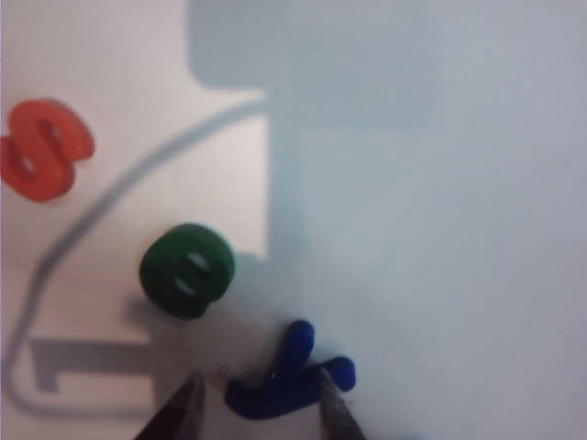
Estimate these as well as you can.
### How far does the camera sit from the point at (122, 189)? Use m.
Approximately 0.106 m.

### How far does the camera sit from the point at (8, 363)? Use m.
Approximately 0.123 m.

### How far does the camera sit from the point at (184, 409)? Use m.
Approximately 0.081 m.

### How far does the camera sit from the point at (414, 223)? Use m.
Approximately 0.104 m.

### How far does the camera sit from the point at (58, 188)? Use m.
Approximately 0.102 m.

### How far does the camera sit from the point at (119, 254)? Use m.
Approximately 0.111 m.

